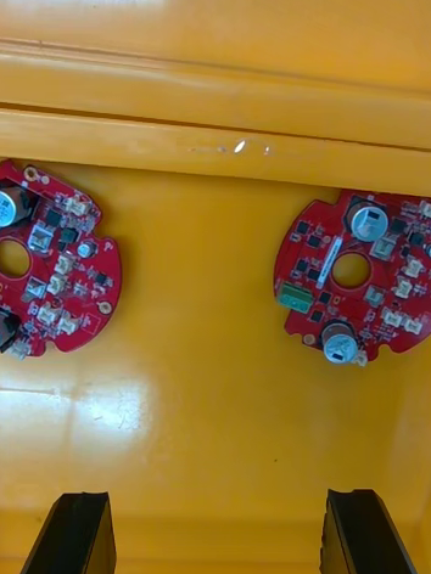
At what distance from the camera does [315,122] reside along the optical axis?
15.4cm

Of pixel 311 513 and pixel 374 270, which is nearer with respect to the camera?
pixel 374 270

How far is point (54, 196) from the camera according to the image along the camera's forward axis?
0.705 ft

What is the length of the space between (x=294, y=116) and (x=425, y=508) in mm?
281

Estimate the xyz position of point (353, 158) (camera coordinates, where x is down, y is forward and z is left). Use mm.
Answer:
(-43, 159, -46)

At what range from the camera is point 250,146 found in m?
0.157

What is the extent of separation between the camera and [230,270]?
9.53 inches

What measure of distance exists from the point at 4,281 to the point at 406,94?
20.6 cm

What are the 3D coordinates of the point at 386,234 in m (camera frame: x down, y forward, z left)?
(-0.025, 0.228, -0.082)

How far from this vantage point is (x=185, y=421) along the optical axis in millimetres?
278

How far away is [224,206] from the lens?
230mm

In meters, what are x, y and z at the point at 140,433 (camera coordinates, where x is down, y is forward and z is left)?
(0.086, 0.281, 0.044)

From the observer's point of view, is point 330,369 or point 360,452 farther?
point 360,452

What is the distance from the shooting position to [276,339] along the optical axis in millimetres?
258

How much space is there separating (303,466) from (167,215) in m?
0.177

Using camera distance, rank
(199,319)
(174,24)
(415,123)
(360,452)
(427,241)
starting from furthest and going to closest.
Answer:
(360,452) → (199,319) → (427,241) → (174,24) → (415,123)

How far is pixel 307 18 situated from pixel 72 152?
4.65 inches

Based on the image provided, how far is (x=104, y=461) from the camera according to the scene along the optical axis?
28.9cm

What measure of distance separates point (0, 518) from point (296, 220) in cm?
26.2

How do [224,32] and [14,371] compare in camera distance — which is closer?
[224,32]

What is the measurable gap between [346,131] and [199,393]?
16.8 cm

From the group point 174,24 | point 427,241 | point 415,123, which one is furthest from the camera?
point 427,241

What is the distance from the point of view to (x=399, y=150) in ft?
0.519
